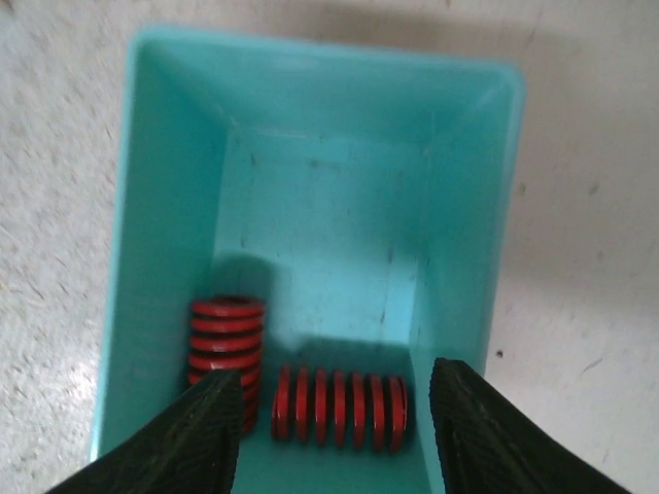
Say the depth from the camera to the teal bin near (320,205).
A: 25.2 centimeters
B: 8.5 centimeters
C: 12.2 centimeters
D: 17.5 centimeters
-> D: 17.5 centimeters
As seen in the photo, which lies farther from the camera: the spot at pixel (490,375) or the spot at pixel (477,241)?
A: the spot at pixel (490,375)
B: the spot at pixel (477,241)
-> A: the spot at pixel (490,375)
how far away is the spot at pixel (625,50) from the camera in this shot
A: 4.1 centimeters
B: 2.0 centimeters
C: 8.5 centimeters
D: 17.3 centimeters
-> D: 17.3 centimeters
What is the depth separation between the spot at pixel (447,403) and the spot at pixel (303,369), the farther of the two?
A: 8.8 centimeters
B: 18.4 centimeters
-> A: 8.8 centimeters
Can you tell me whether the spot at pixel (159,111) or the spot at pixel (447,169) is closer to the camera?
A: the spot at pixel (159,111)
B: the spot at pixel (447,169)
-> A: the spot at pixel (159,111)
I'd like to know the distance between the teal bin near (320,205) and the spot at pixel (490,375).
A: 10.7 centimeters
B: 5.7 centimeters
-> A: 10.7 centimeters
